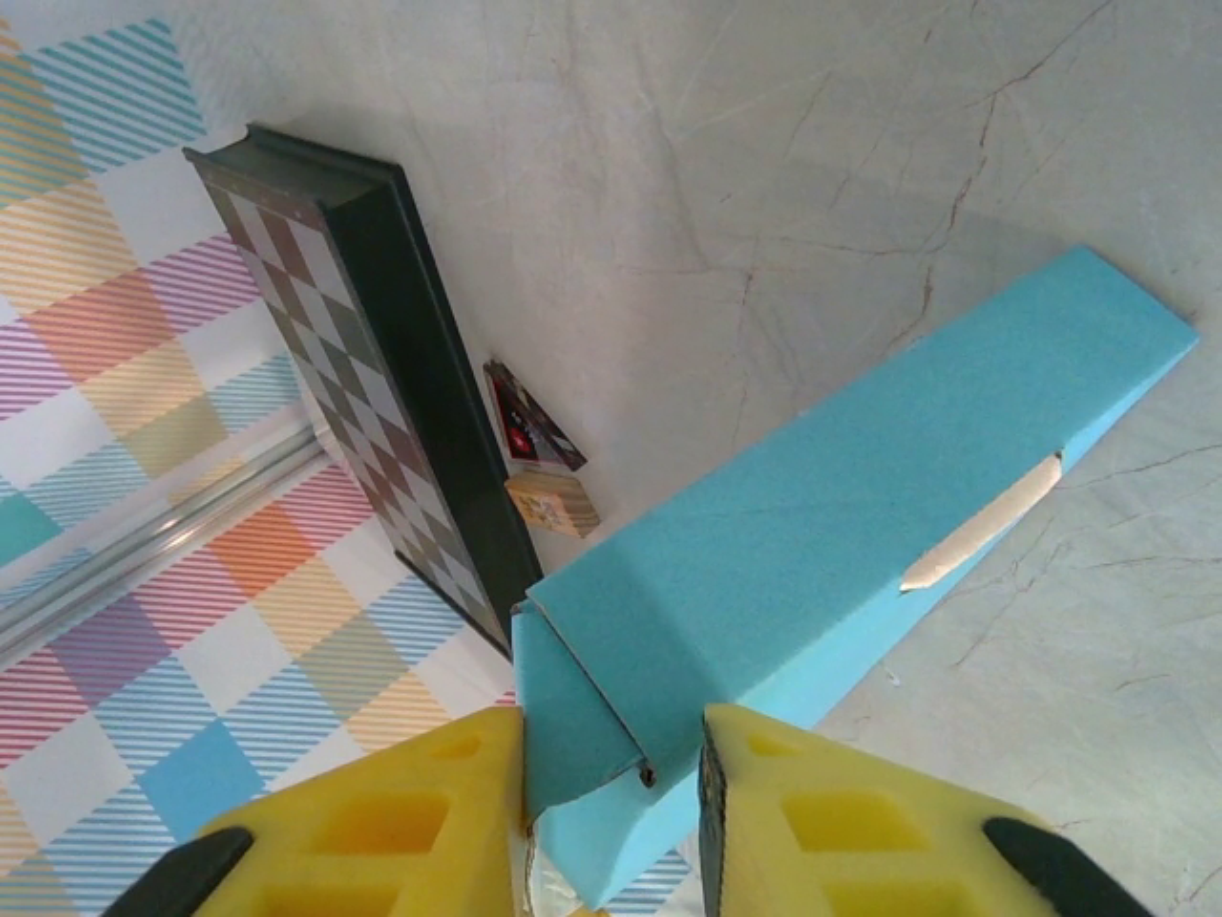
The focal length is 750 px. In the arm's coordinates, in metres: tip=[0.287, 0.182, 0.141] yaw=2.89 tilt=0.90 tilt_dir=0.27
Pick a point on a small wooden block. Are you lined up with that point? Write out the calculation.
Small wooden block: pixel (554, 501)
Where the gripper would land if lowered straight down: (657, 703)
Error right in the image ≈ -0.169 m
Error up in the image ≈ -0.214 m, after correcting for the viewing angle (in raw pixels, the point is above the landing spot)
Image right, in the arm's axes = (cos(yaw), sin(yaw)) = (cos(2.89), sin(2.89)) = (-0.969, 0.249)
Image up, in the arm's axes = (-sin(yaw), cos(yaw)) = (-0.249, -0.969)
Move = error right * image right + error up * image up = -0.169 * (-0.969, 0.249) + (-0.214) * (-0.249, -0.969) = (0.217, 0.165) m
Goal = tip + move = (0.287, 0.182) + (0.217, 0.165) = (0.504, 0.347) m
Length of the move = sqrt(0.217^2 + 0.165^2) = 0.273 m
Lined up (within 0.02 m)? 0.273 >= 0.02, so no
